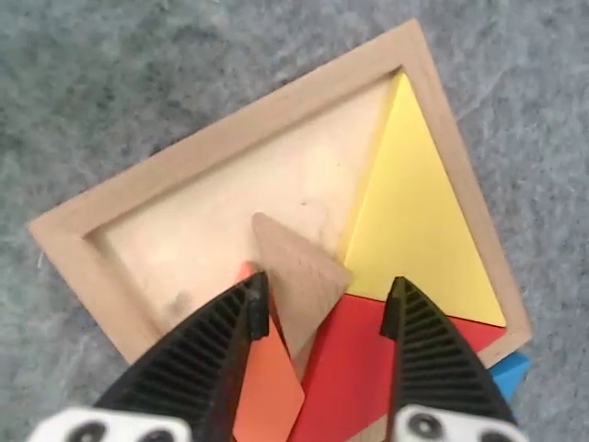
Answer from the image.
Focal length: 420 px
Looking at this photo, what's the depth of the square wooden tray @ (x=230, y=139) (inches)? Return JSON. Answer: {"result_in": 5}
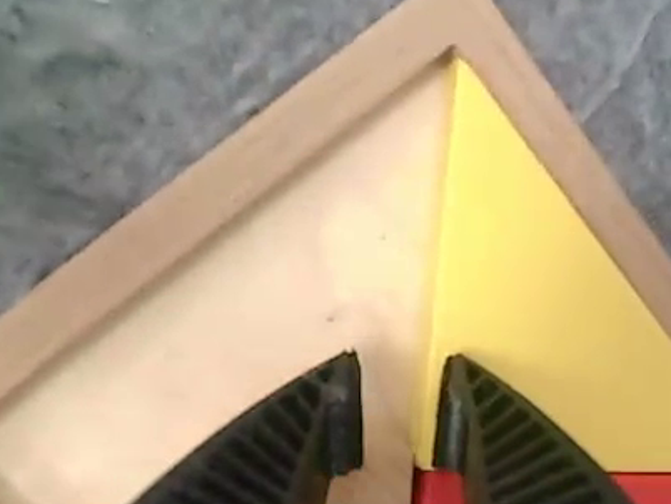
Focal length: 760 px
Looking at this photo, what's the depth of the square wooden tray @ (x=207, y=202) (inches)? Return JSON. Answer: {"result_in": 5}
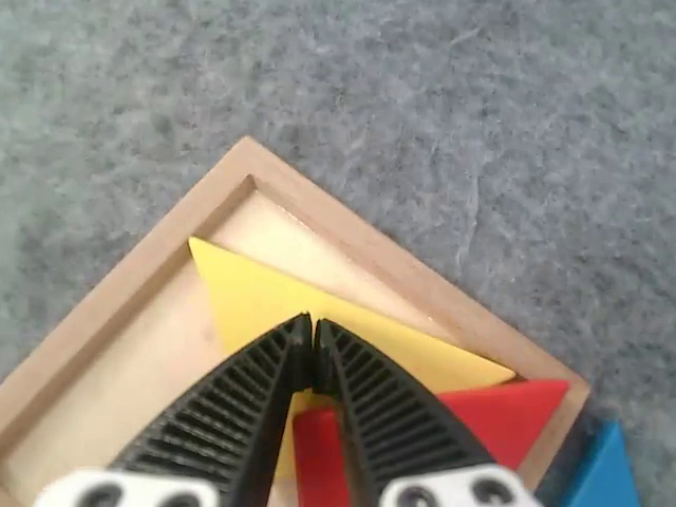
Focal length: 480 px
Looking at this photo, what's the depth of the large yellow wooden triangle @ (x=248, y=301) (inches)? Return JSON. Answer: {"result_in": 5}
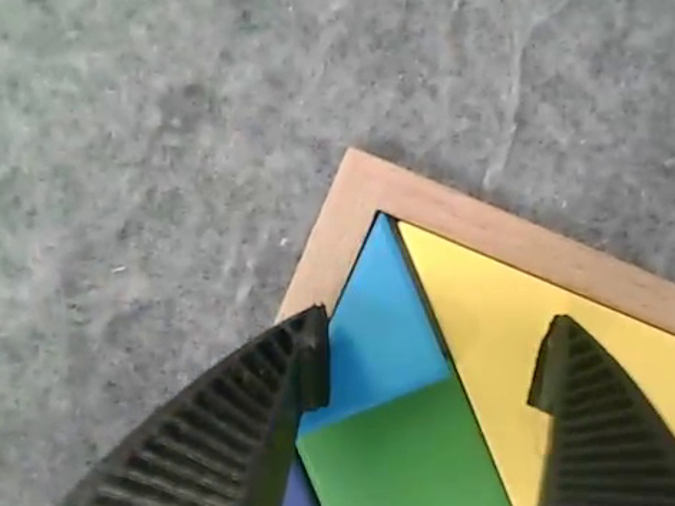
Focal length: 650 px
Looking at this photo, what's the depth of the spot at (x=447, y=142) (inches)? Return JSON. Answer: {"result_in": 6}
